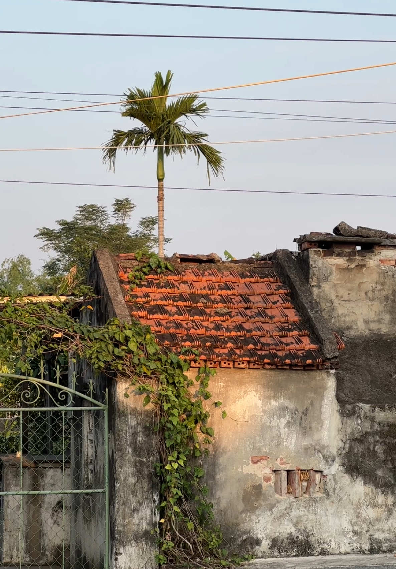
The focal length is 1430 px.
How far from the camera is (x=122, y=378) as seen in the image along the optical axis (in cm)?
1512

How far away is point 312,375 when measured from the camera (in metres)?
16.4

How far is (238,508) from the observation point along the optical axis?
51.0 ft

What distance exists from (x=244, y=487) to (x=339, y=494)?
119 centimetres

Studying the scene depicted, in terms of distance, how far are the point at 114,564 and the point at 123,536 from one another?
0.30 m

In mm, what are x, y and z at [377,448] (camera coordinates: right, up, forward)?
(2059, -1881, 16422)

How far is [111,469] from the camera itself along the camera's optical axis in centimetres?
1540

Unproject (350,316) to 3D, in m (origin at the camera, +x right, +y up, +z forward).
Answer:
(1.89, -0.40, 17.75)

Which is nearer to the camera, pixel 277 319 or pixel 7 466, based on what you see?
pixel 277 319

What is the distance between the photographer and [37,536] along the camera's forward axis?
68.2 feet

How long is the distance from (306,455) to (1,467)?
9.47 m

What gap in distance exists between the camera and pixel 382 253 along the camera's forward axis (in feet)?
60.3

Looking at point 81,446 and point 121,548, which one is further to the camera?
point 81,446

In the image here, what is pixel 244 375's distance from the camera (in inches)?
632

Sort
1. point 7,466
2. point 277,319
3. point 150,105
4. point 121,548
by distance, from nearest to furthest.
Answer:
point 121,548
point 277,319
point 7,466
point 150,105

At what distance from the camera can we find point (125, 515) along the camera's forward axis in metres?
14.7

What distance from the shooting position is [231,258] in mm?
20469

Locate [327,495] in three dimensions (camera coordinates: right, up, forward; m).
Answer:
(1.45, -2.37, 16.02)

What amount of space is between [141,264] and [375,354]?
3243mm

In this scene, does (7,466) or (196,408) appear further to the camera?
(7,466)

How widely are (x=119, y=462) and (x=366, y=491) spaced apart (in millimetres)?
3088

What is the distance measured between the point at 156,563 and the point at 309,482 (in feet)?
7.43

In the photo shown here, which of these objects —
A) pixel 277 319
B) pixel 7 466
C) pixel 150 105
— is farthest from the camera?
pixel 150 105
